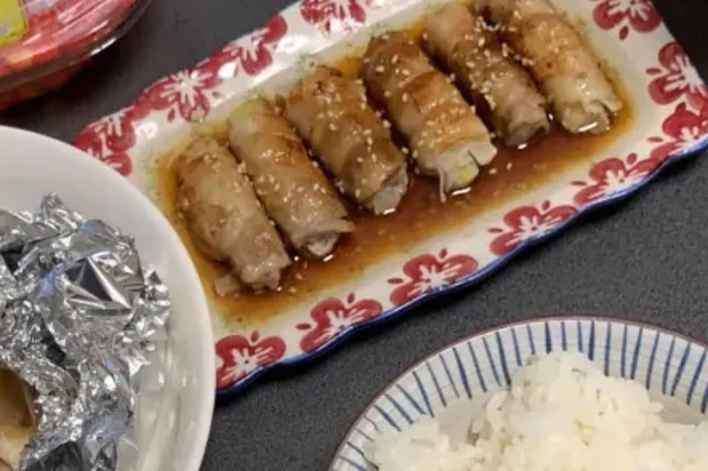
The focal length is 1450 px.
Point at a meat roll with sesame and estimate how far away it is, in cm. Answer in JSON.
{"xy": [287, 180], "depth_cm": 50.4}
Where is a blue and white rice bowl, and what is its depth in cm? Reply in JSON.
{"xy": [703, 394], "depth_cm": 40.5}
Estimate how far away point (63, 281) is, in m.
0.421
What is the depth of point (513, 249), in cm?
47.1
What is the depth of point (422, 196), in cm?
51.0
